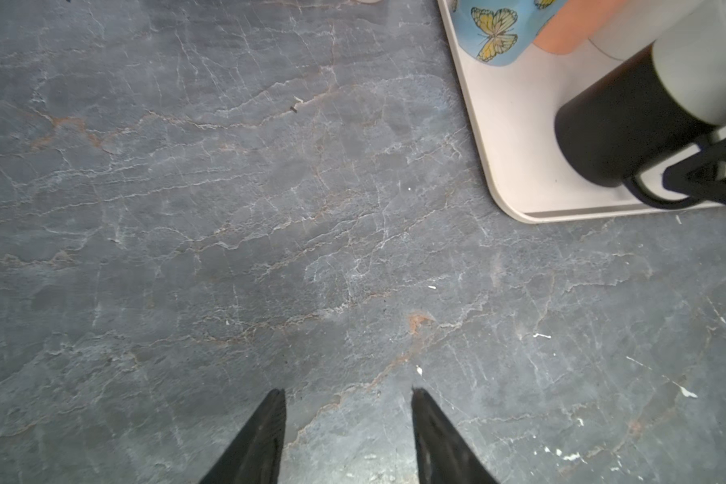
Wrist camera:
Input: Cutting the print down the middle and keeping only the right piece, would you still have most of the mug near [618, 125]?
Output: yes
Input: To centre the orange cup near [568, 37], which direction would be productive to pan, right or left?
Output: right
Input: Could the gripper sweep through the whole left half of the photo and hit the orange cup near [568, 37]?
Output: no
